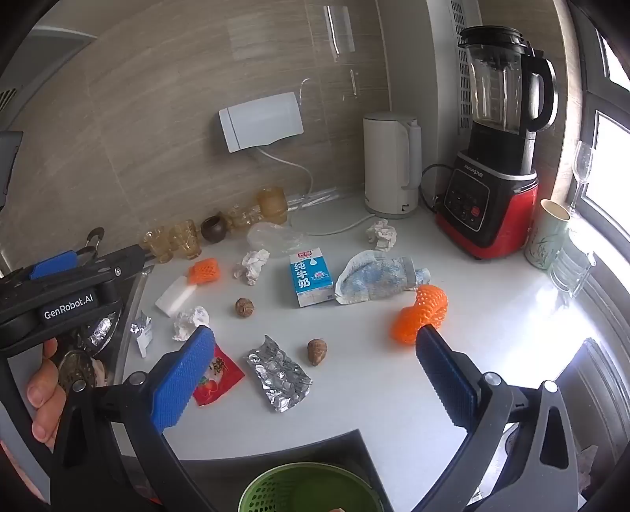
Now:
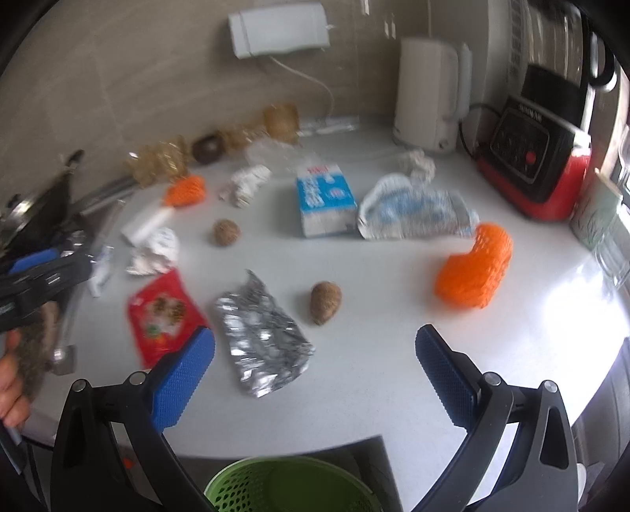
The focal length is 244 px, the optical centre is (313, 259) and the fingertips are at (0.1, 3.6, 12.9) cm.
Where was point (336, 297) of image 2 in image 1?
[323, 348]
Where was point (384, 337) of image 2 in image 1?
[357, 370]
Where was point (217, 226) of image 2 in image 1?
[238, 304]
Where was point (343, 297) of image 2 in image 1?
[328, 348]
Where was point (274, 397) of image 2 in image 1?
[291, 412]
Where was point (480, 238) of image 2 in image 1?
[417, 298]
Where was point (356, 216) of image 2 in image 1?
[334, 291]
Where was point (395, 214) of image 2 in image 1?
[362, 283]
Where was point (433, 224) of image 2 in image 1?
[390, 287]
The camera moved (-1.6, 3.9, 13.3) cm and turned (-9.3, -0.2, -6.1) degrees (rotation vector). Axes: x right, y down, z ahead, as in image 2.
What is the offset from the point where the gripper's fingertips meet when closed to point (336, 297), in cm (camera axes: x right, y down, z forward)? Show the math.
Match in image 1: (323, 348)
Lens distortion: small
With the camera's turn undone = (323, 348) rotated by (9.3, 0.2, 6.1) degrees = (316, 306)
Disparity in x = 316 - 336 = -20 px
Pixels from centre = 316 - 313 = 3 px
Depth = (focal length × move right - pixels from centre × move ahead) / disparity = (244 × (-1.6) - 3 × 13.3) / (-20) = (-390.4 - 39.9) / (-20) = -430.3 / (-20) = 21.5 cm
Right of the camera = (x - centre x) × depth / focal length = (336 - 313) × 21.5 / 244 = 2.0 cm
Down from the camera = (y - centre y) × depth / focal length = (297 - 259) × 21.5 / 244 = 3.3 cm
Offset = (right, down, depth) - fingertips = (2.0, 3.3, 21.5) - (0.1, 3.6, 12.9) = (1.9, -0.3, 8.6) cm
Between the fingers? no
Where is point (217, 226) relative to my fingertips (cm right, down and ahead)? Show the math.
Match in image 1: (238, 304)
Lens distortion: too large to triangulate
Depth ≈ 29.1 cm
Right of the camera ≈ -12.2 cm
Down from the camera ≈ -4.3 cm
Offset = (right, down, depth) - fingertips = (-12.2, -4.3, 29.1) - (0.1, 3.6, 12.9) = (-12.3, -7.9, 16.2) cm
Between the fingers? no
